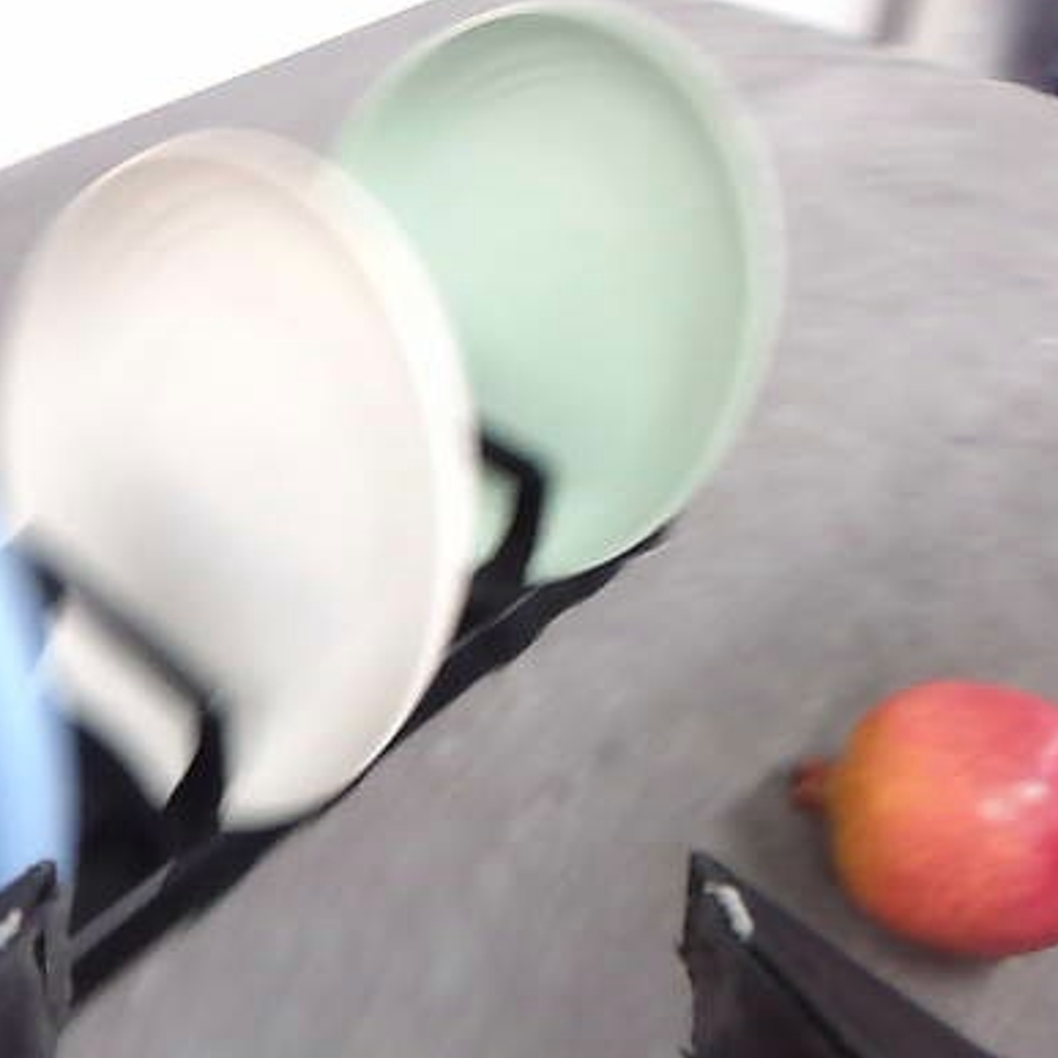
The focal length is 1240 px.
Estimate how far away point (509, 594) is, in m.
0.465
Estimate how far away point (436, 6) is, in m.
0.949
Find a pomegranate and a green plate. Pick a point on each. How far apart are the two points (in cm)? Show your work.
Pomegranate: pixel (971, 794), depth ≈ 34.6 cm
Green plate: pixel (570, 170), depth ≈ 46.3 cm
Difference across the image ≈ 23.3 cm
Depth difference = 46.3 − 34.6 = 11.7 cm
Distance = √(difference across the image² + depth difference²) = √(23.3² + 11.7²) = 26.1 cm
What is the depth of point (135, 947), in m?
0.389
